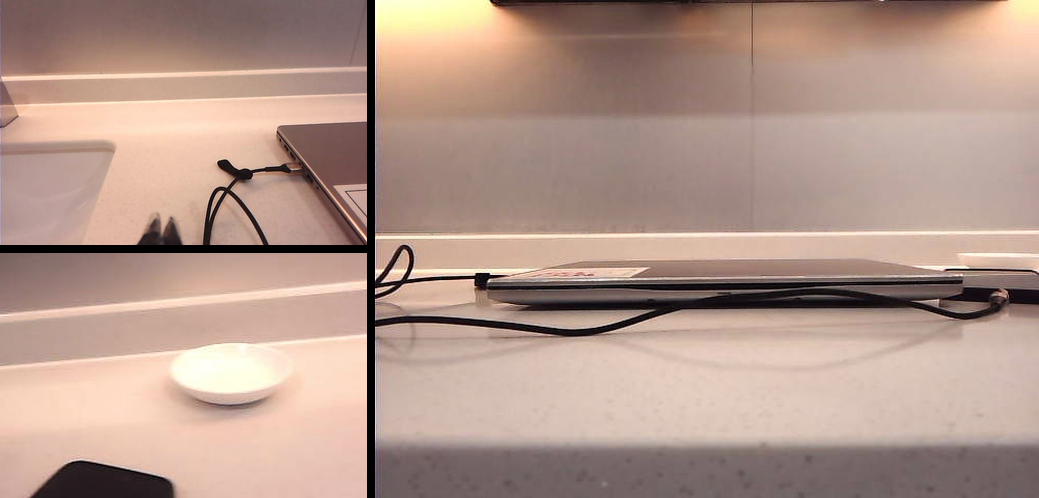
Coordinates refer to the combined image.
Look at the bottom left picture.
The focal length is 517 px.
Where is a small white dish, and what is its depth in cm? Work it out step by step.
Position in the image: (232, 374)
Opposite edges: (170, 374), (290, 374)
Apparent span = 290 - 170 = 120 px
Physical span ~ 9.9 cm
Depth = focal length * physical span / apparent span = 517 * 9.9 / 120 = 42.7 cm
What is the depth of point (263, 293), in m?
0.53
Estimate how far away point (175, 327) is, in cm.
52.6
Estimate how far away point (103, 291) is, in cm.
52.9
